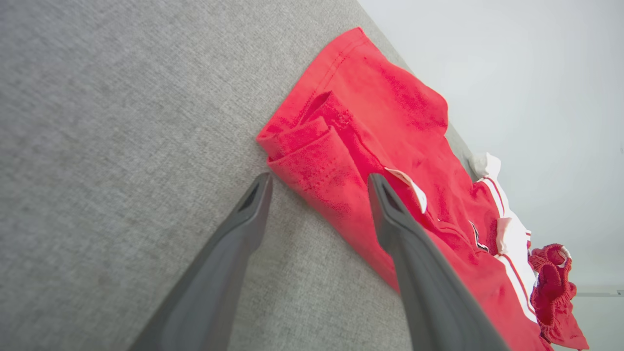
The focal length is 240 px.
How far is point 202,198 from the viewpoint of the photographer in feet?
0.315

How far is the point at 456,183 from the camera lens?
0.252m

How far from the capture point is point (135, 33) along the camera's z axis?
96 mm

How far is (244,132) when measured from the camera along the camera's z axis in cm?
11.5

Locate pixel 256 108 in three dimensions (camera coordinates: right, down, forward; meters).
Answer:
(-0.028, -0.031, 0.123)

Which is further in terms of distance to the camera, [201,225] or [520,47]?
[520,47]

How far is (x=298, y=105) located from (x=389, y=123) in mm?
89

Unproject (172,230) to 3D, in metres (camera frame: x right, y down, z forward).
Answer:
(-0.051, 0.023, 0.087)

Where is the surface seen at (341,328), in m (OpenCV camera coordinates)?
(0.016, 0.084, 0.122)

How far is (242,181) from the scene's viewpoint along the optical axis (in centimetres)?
10.8

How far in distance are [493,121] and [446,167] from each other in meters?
0.397

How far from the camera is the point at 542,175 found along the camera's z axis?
0.570 meters

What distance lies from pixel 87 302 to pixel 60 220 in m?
0.027

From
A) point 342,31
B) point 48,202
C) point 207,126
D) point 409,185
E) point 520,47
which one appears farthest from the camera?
point 520,47

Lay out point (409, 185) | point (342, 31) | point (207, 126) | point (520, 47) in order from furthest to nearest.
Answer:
point (520, 47) → point (342, 31) → point (409, 185) → point (207, 126)

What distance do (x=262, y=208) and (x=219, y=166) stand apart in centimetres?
3.3

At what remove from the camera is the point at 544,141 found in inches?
20.08

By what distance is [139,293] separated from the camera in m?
0.078

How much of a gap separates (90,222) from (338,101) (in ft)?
0.385

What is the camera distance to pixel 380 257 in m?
0.134

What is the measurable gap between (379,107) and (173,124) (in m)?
0.145

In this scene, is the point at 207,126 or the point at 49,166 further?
the point at 207,126
